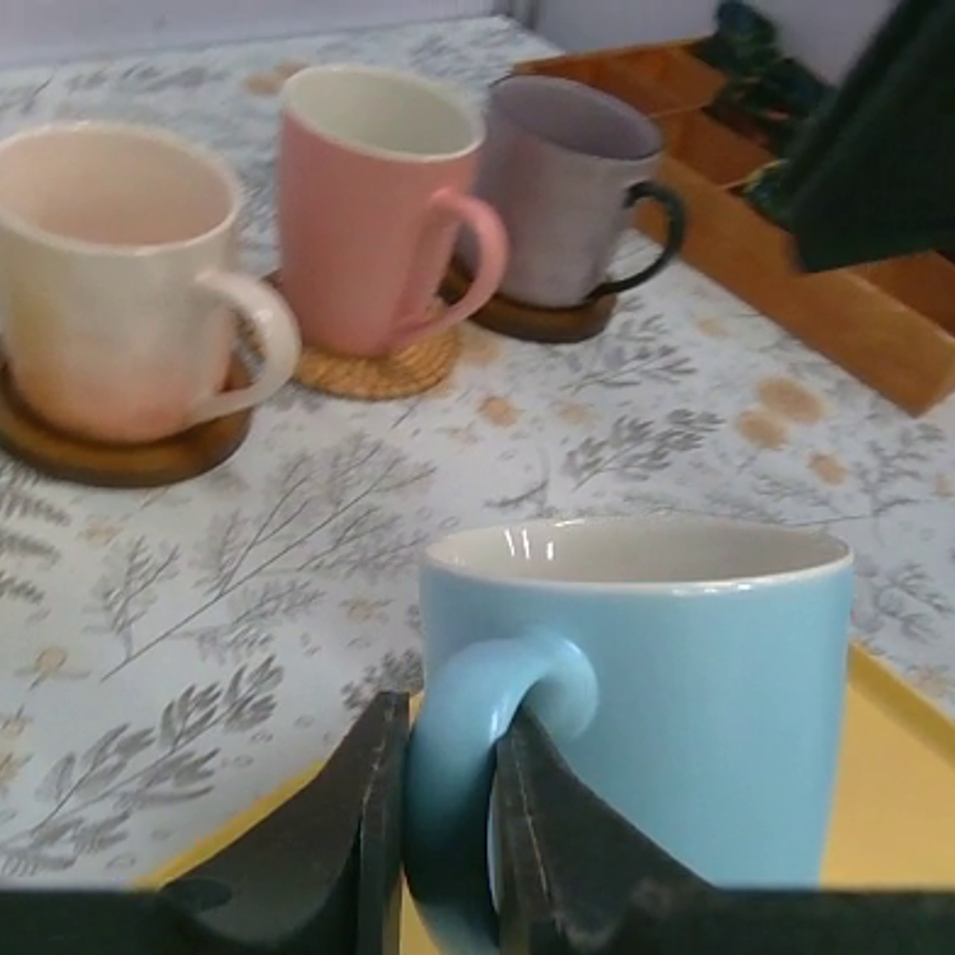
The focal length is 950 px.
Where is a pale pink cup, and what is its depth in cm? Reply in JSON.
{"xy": [378, 157], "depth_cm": 35.6}
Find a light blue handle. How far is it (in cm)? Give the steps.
Position in the image: (476, 693)
Opposite edges: (433, 938), (531, 632)
Apparent span = sqrt((531 - 433)**2 + (938 - 632)**2) = 321 px
Real span ~ 4.5 cm
Distance = focal length * real span / apparent span = 950 * 4.5 / 321 = 13.3 cm
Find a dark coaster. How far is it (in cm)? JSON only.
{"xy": [64, 456], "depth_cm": 35.3}
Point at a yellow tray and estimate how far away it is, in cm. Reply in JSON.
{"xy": [936, 814], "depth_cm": 34.6}
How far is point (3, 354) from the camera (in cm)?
38.0
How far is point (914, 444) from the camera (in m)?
0.52
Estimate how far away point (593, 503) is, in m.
0.42
